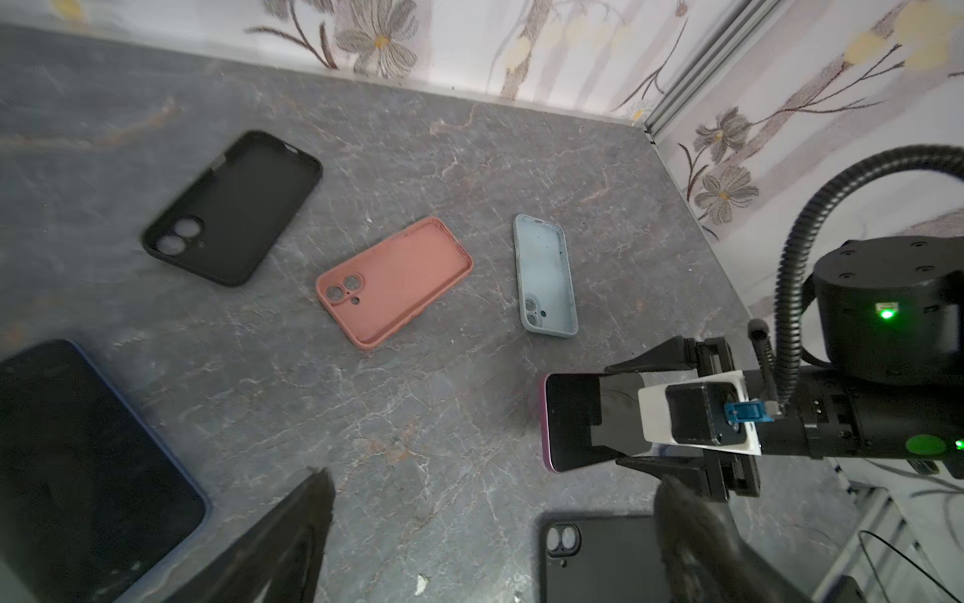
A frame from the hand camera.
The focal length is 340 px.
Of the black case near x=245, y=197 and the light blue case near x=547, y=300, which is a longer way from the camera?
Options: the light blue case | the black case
the light blue case
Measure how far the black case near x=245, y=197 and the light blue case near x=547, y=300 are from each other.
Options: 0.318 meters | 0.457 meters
0.318 meters
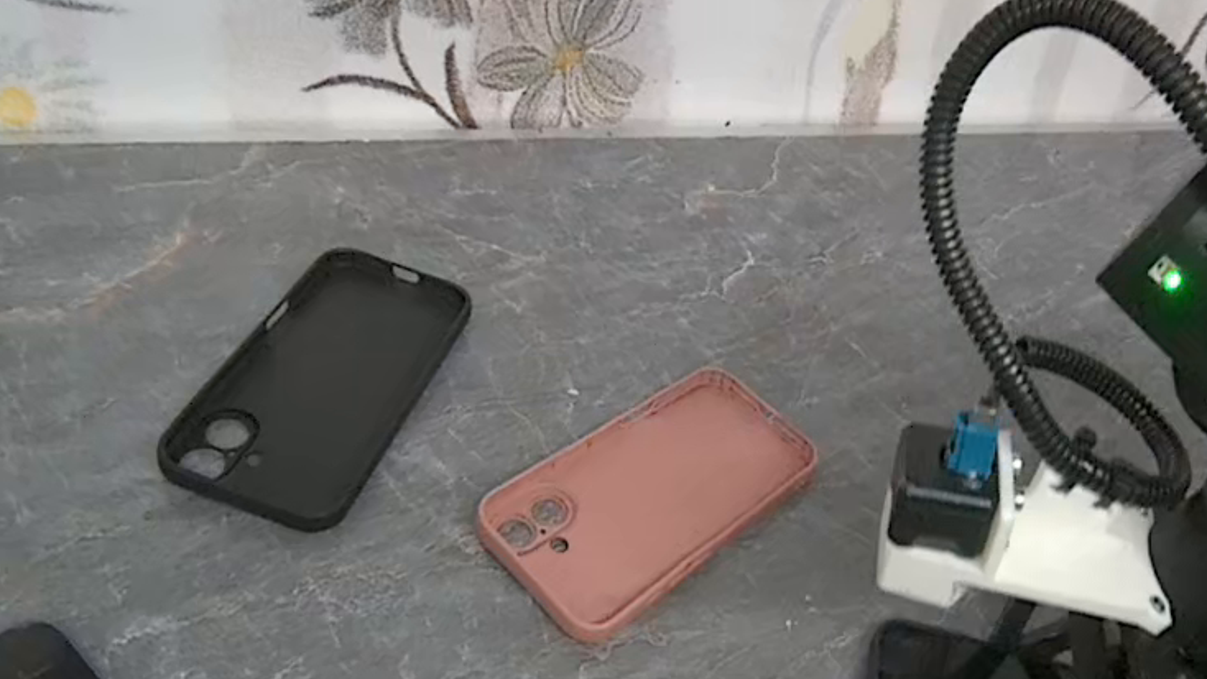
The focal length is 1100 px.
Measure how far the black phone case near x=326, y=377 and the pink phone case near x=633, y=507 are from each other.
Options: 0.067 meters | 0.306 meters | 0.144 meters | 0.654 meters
0.144 meters
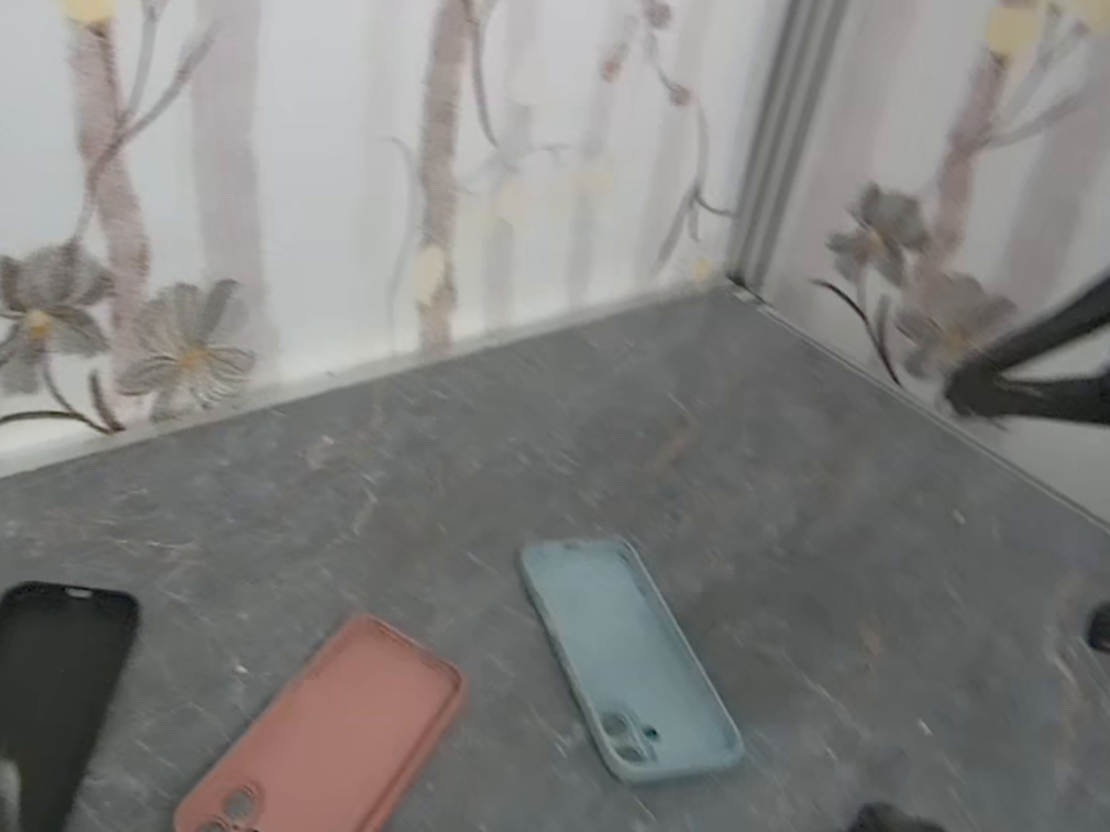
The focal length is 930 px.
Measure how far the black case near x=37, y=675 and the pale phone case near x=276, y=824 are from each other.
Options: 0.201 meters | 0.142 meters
0.142 meters
